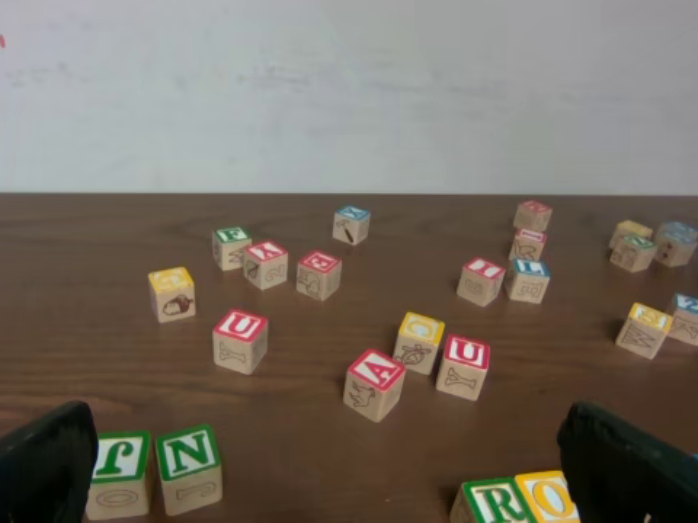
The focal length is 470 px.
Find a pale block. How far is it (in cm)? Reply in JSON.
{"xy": [170, 282], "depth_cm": 37.1}
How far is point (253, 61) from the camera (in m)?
0.54
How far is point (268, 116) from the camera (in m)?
0.57
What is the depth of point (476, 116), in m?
0.62
